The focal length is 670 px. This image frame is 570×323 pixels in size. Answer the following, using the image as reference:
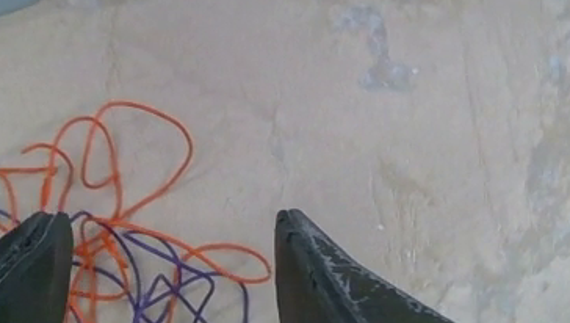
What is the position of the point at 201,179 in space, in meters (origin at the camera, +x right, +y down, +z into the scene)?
(-0.043, 0.009, 0.337)

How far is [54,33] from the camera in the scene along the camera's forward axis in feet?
1.097

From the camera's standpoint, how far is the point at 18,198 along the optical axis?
1.004 feet

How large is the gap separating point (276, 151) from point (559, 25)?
21.0cm

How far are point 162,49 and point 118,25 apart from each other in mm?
26

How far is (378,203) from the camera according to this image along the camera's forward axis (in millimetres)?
363

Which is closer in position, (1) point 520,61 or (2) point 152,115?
(2) point 152,115

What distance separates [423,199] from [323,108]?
7.1 cm

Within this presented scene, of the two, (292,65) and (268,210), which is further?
(292,65)

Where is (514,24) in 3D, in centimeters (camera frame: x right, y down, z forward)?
(13.9, -8.5, 42.6)

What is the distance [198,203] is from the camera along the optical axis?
0.333 metres

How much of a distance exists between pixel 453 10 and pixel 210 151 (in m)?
0.179

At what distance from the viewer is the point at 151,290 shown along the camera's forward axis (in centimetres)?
31.3

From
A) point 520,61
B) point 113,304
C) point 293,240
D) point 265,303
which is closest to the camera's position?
point 293,240

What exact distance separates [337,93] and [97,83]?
0.427 feet

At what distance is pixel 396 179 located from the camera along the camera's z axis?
0.370 meters

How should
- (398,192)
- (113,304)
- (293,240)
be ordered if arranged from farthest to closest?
(398,192) → (113,304) → (293,240)

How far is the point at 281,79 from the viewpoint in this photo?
367 mm

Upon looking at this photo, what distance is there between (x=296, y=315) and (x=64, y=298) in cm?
5.2

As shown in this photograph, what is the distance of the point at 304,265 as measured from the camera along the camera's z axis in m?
0.112

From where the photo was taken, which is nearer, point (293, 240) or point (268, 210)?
point (293, 240)

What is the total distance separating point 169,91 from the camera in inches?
13.58

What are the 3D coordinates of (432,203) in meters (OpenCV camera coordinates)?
(0.077, 0.021, 0.372)
